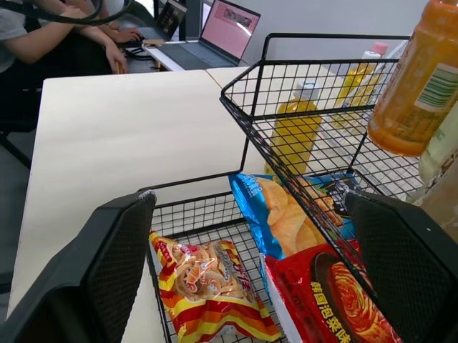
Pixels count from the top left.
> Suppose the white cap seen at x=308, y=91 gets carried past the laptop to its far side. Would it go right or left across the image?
left
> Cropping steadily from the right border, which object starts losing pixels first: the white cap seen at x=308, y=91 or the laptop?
the white cap
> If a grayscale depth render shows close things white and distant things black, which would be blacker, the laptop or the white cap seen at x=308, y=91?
the laptop
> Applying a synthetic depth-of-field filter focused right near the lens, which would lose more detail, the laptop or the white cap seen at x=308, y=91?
the laptop
